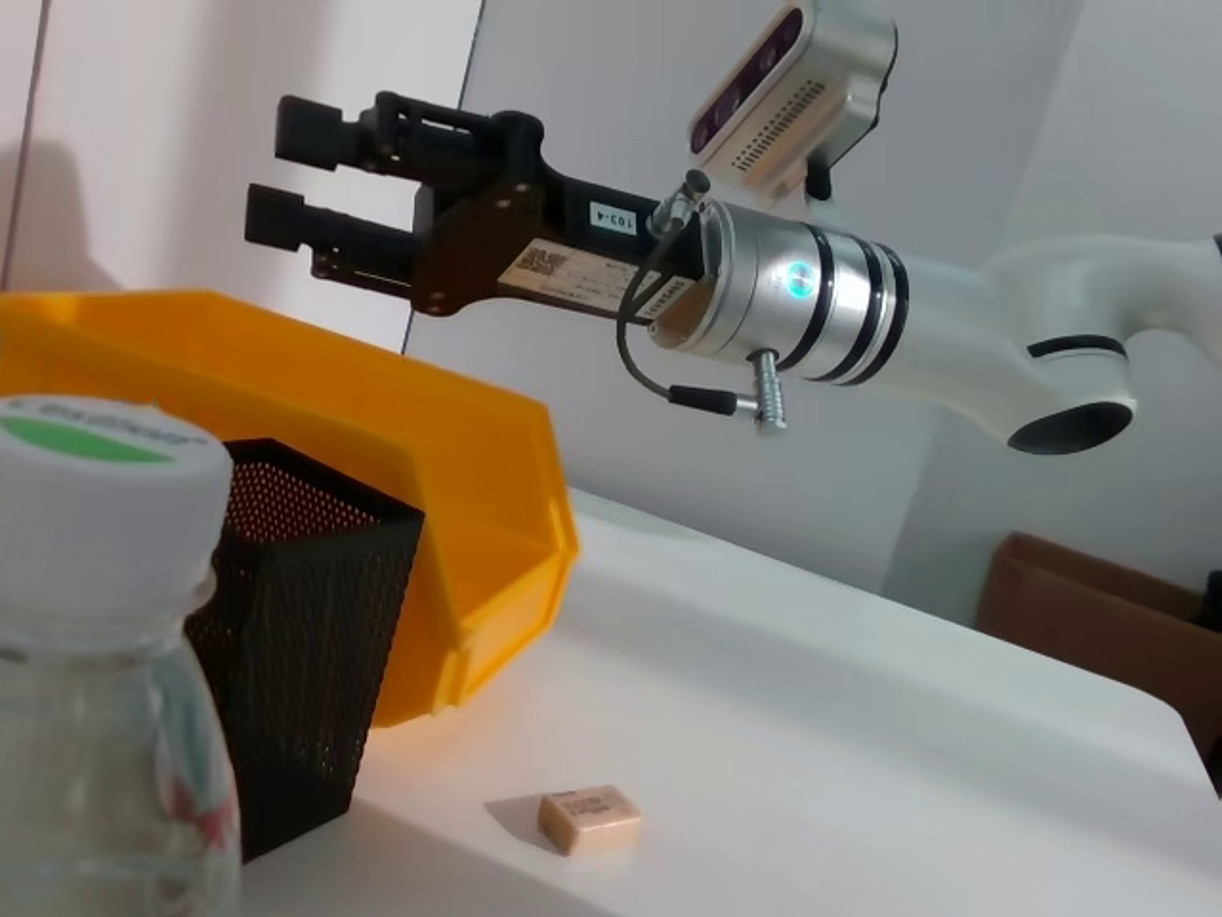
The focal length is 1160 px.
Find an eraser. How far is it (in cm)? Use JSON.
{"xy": [596, 820], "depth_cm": 40.7}
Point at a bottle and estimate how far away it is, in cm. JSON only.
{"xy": [117, 782], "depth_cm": 14.6}
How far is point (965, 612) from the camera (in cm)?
282.1
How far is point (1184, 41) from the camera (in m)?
2.415
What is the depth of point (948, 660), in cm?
71.9
